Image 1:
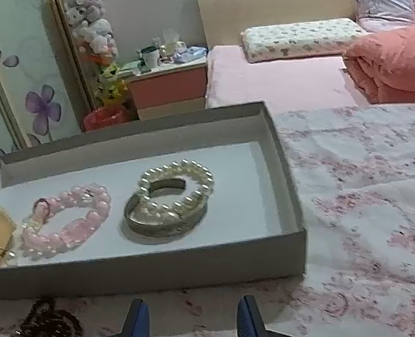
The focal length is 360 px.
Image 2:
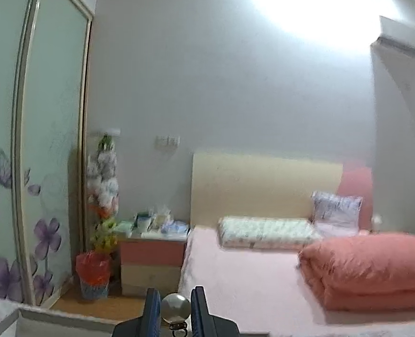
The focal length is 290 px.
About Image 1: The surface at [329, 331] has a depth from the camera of 16.2 centimeters.
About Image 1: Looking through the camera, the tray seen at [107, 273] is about 19.8 centimeters away.
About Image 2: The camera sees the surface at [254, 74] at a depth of 224.4 centimeters.
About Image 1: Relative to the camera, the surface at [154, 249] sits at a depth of 24.3 centimeters.
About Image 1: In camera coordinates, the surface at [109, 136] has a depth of 37.9 centimeters.
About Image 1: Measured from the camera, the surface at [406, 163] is 28.0 centimeters away.
